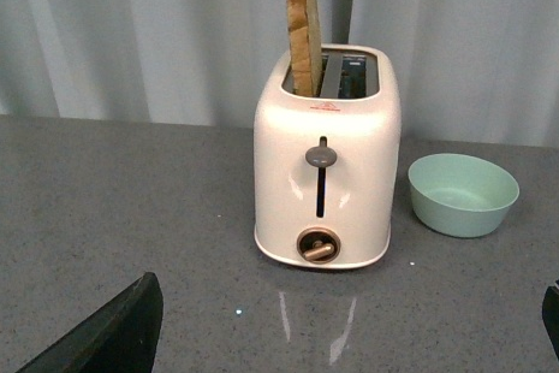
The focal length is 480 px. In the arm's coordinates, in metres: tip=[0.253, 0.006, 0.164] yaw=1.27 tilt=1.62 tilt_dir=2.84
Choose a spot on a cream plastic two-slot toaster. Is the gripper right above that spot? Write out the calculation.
Cream plastic two-slot toaster: at (323, 148)
Where the gripper would land: below the picture
Gap right in the picture ≈ 0.008 m
Gap up in the picture ≈ 0.262 m
Picture right, in the arm's axes = (cos(yaw), sin(yaw)) = (cos(1.27), sin(1.27)) = (0.296, 0.955)
Picture up, in the arm's axes = (-sin(yaw), cos(yaw)) = (-0.955, 0.296)
Move = gap right × picture right + gap up × picture up = 0.008 × (0.296, 0.955) + 0.262 × (-0.955, 0.296) = (-0.248, 0.085) m
New position = tip + move = (0.253, 0.006) + (-0.248, 0.085) = (0.005, 0.091) m
Distance to move = √((-0.248)² + 0.085²) = 0.262 m
Lined up (within 0.02 m)? 0.262 ≥ 0.02, so no
